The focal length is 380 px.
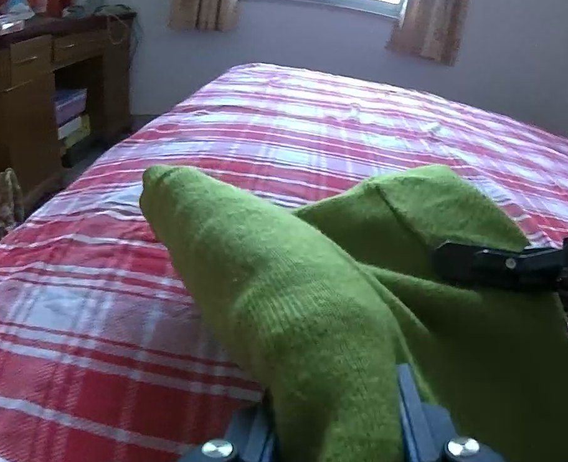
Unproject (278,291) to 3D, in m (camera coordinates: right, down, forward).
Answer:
(-0.002, 0.018, 0.115)

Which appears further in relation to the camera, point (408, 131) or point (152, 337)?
point (408, 131)

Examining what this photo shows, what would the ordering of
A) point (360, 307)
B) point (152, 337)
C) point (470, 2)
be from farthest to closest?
point (470, 2), point (152, 337), point (360, 307)

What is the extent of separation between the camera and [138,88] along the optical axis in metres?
2.138

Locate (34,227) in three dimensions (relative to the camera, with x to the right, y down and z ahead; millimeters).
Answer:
(-266, -13, 342)

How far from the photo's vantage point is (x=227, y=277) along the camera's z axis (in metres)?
0.138

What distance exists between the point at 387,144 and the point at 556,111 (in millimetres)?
2060

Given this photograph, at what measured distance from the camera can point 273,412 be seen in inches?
3.70

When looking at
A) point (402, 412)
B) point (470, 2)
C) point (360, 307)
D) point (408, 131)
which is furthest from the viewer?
point (470, 2)

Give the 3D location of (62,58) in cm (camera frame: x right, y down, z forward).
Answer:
(-101.6, -79.3, 138.3)

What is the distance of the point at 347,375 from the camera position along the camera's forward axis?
0.297ft

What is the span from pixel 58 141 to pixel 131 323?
161.0 cm

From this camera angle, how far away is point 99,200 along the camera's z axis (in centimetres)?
37.6

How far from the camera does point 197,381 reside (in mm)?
210

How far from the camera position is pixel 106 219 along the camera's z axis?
0.341 m

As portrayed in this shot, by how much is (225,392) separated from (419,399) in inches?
5.75

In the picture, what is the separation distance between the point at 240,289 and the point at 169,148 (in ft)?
1.426

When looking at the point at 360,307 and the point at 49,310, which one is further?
the point at 49,310

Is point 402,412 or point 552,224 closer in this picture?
point 402,412

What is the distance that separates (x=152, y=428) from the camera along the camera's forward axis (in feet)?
0.589

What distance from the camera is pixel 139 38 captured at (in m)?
1.976

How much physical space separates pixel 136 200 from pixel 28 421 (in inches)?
9.65

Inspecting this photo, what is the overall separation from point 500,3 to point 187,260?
2.370 m
